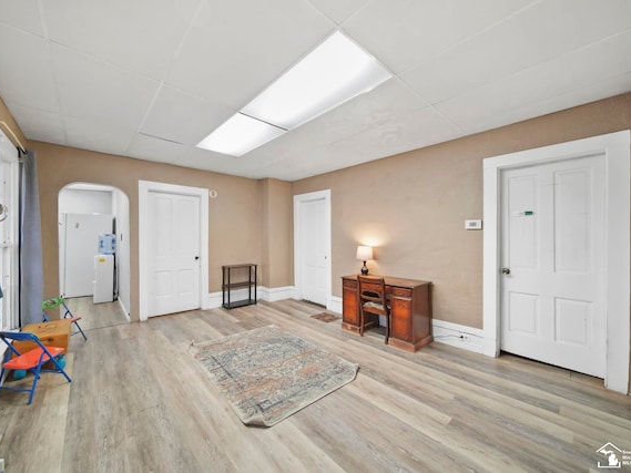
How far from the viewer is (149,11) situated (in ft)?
4.67

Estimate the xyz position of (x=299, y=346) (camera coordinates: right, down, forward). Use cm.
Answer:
(-20, 133, 324)

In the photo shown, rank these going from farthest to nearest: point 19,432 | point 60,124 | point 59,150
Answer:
point 59,150, point 60,124, point 19,432

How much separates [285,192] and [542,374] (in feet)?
15.5

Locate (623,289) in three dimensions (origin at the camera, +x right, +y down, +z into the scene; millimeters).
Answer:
(2580, 446, 2328)

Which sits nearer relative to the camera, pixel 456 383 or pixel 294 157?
pixel 456 383

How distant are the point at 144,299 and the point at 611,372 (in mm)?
5549

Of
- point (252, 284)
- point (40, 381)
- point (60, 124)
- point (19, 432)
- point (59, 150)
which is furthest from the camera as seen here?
point (252, 284)

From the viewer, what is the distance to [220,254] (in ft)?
16.5

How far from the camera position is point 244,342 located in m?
3.31

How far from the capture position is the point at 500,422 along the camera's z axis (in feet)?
6.51

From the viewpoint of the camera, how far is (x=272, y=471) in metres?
1.54

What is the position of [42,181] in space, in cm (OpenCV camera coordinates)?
(-356, -72, 336)

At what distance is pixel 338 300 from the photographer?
474cm

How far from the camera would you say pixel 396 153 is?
387cm

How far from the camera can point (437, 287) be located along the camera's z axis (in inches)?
137

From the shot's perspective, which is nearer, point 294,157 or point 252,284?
point 294,157

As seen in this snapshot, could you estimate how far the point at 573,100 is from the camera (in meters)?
2.42

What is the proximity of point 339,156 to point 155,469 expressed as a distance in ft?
12.5

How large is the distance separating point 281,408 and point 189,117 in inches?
112

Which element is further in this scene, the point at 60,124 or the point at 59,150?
the point at 59,150

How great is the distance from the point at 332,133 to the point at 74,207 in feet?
22.3

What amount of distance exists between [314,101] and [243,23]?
102 centimetres
